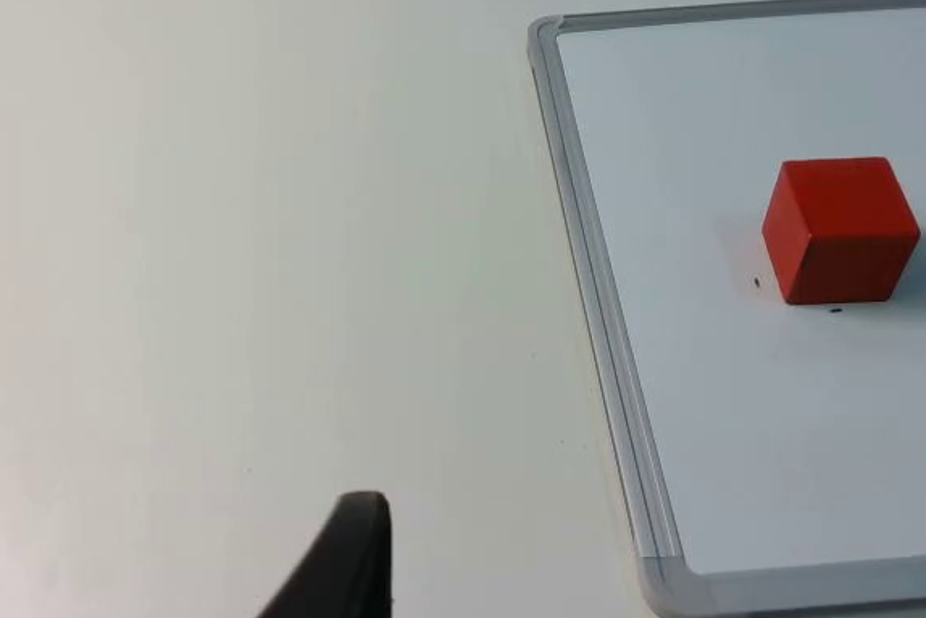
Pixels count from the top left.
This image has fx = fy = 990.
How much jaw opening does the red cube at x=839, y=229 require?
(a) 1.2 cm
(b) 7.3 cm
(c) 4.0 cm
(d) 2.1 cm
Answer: (b) 7.3 cm
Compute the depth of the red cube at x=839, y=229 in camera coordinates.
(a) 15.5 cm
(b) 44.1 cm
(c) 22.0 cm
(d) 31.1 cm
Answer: (b) 44.1 cm
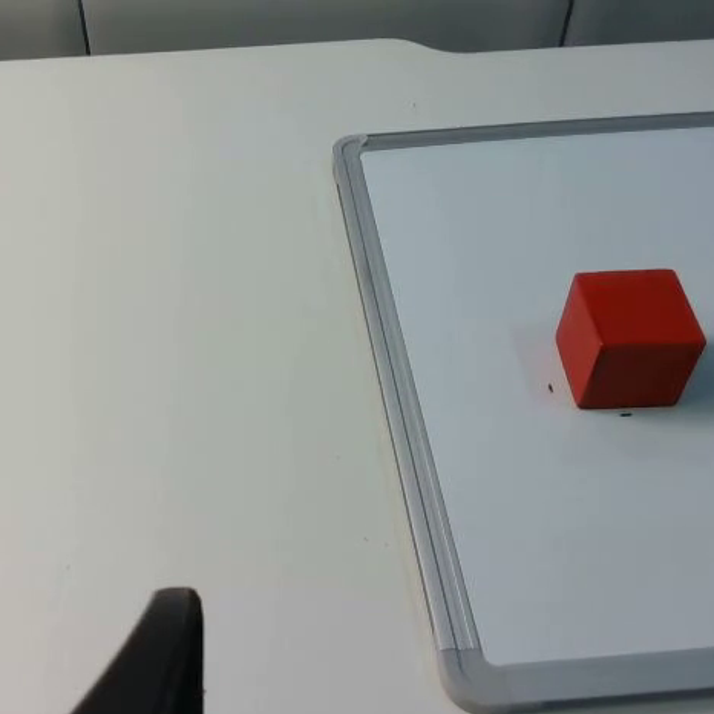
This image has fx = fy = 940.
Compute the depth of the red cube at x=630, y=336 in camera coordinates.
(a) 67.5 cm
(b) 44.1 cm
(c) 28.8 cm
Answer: (b) 44.1 cm
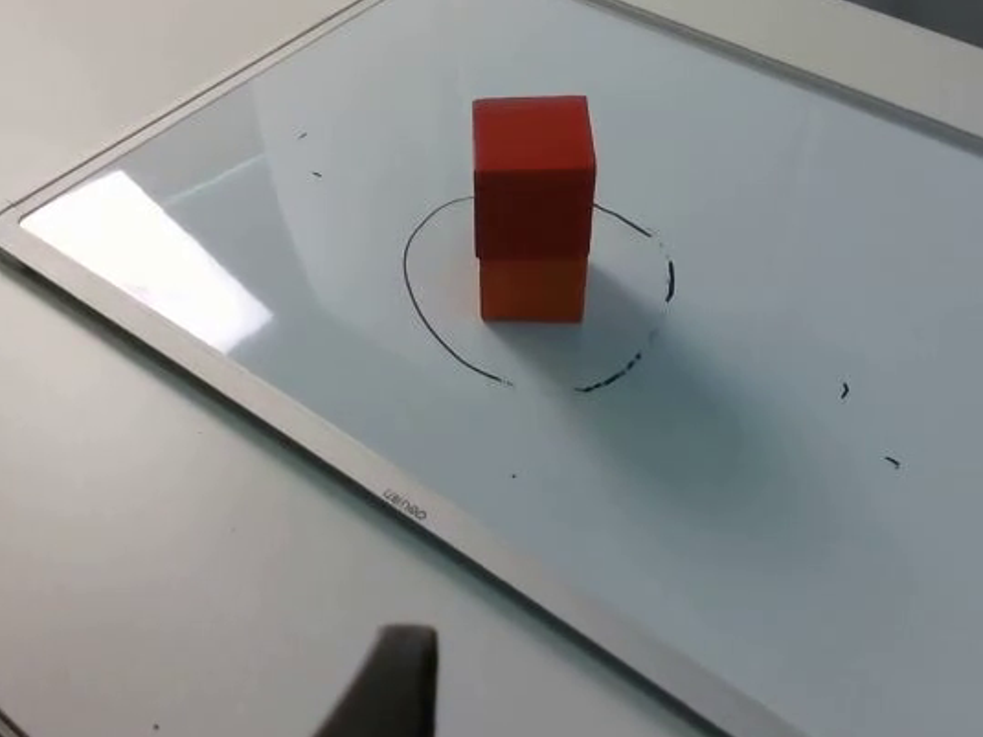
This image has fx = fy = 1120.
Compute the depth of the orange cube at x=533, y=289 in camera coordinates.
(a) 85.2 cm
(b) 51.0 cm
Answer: (b) 51.0 cm
